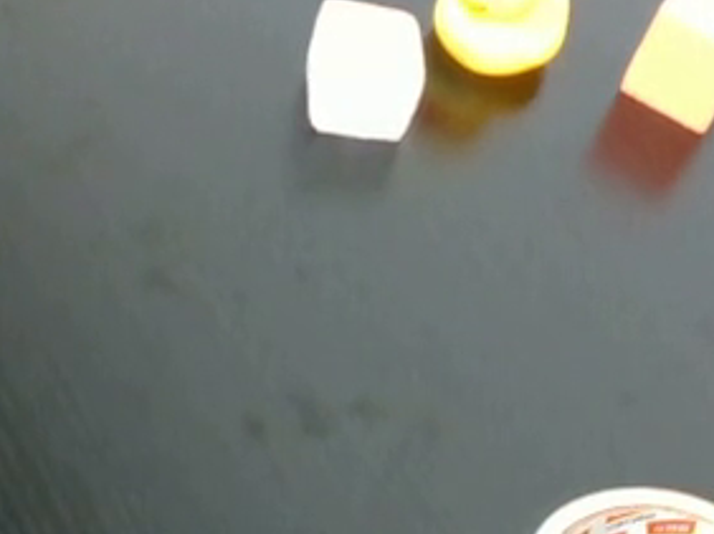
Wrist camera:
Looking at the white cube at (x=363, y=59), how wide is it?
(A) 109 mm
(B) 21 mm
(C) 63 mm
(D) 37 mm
D
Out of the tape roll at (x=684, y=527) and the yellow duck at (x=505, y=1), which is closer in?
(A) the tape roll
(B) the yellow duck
A
